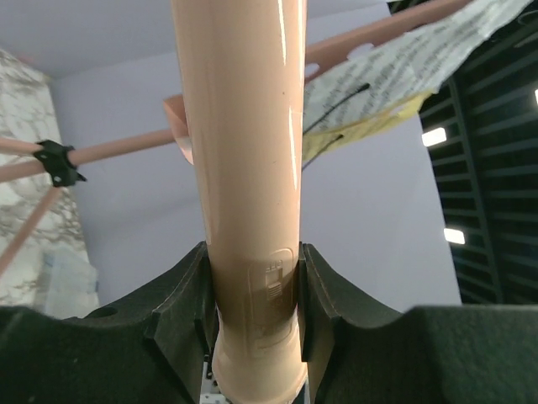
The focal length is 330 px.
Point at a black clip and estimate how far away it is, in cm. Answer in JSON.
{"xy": [53, 156], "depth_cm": 39.5}
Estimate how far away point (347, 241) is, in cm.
85.9
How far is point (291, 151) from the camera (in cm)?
9.7
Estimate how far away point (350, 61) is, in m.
0.229
